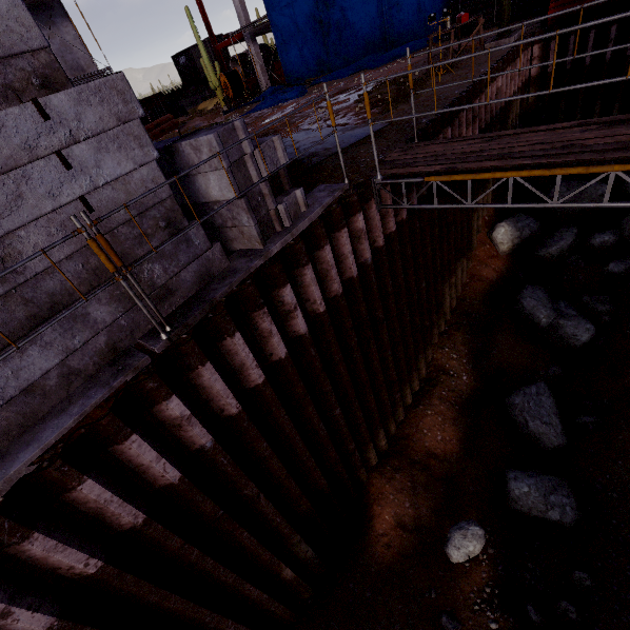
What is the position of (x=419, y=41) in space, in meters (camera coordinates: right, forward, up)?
(5.26, 17.50, 13.75)

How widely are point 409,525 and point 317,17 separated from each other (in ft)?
85.1

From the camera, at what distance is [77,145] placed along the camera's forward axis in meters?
3.04

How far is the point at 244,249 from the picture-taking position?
4.82 m

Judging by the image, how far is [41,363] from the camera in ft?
10.1

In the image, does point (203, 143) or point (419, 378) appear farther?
point (419, 378)

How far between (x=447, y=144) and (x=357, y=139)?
2429 mm

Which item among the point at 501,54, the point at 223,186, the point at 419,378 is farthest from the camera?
the point at 501,54

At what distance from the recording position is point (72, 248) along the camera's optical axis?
314 centimetres

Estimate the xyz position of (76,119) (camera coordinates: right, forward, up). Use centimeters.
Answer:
(-214, 302, 175)

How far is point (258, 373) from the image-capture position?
4.42 metres

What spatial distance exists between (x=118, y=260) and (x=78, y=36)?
27.4 meters

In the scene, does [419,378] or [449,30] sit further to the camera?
[449,30]

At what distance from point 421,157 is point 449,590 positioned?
8.20m

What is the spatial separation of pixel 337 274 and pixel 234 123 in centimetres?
250

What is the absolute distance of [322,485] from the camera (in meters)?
6.35

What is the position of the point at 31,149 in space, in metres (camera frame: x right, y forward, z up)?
(-2.39, 2.82, 1.39)

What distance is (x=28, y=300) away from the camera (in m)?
2.97

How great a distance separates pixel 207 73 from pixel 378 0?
15.0m

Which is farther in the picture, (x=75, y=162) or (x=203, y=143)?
(x=203, y=143)

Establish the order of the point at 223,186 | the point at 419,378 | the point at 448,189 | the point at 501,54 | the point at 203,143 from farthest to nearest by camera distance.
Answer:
the point at 501,54 → the point at 419,378 → the point at 448,189 → the point at 223,186 → the point at 203,143

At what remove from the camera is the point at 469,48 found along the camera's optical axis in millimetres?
12969

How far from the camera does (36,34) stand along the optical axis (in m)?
3.15
